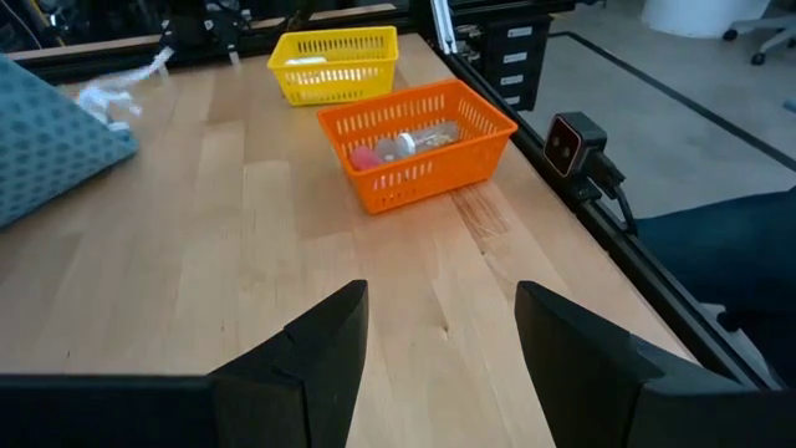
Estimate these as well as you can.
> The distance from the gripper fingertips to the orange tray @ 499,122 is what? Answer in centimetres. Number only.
29.5
